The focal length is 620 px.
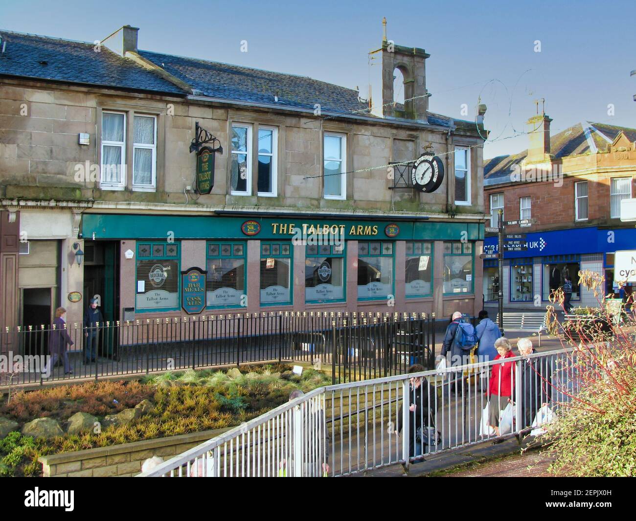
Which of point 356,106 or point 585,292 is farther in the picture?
point 585,292

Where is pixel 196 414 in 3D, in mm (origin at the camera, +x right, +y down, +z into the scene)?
(-1957, 2482, 10031)

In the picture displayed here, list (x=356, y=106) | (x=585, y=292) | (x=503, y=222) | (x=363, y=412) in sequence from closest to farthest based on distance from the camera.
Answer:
1. (x=363, y=412)
2. (x=503, y=222)
3. (x=356, y=106)
4. (x=585, y=292)

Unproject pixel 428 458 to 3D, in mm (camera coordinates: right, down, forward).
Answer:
(1411, 2517, 7906)

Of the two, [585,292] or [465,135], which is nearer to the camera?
[465,135]

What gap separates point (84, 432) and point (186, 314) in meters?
7.99

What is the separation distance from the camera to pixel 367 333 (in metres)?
12.4

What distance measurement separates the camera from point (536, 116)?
34.4 metres

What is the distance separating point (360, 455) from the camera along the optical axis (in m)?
8.18

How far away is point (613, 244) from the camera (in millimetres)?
31859

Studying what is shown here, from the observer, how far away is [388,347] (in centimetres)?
1255

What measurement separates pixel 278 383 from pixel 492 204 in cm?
2856

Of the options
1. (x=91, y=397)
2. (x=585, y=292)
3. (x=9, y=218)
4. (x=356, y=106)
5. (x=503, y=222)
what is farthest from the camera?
(x=585, y=292)

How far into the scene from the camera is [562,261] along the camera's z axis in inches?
1326

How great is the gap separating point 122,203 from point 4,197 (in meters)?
2.73

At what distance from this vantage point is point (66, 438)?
8.94 m

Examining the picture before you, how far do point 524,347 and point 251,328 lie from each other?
8617 millimetres

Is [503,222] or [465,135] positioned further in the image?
[465,135]

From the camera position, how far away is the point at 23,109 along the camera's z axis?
15.0m

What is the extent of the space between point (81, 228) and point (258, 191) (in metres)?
5.33

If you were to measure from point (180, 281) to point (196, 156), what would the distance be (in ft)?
11.5

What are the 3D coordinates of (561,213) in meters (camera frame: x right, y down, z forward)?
(13.31, -2.59, 33.88)
